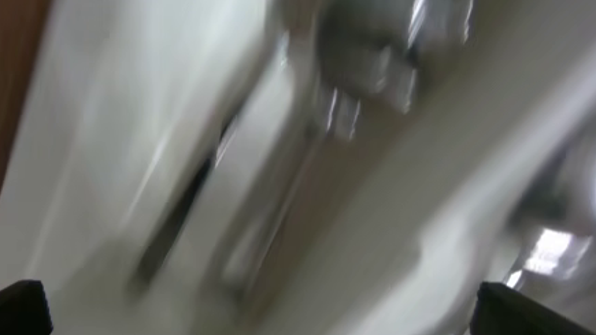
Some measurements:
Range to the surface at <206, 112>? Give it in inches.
6.6
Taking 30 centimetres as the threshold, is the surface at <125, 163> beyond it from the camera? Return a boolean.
false
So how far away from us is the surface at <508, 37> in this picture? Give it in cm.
13.6
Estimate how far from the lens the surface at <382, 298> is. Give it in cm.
18.3
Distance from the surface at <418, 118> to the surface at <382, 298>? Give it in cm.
7.5
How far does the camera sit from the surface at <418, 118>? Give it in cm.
15.1
